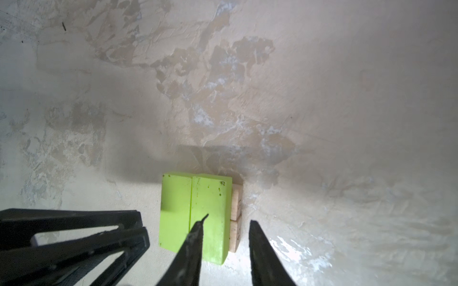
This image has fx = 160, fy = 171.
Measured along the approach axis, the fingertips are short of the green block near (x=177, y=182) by five centimetres.
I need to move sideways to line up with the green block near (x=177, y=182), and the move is four centimetres left.
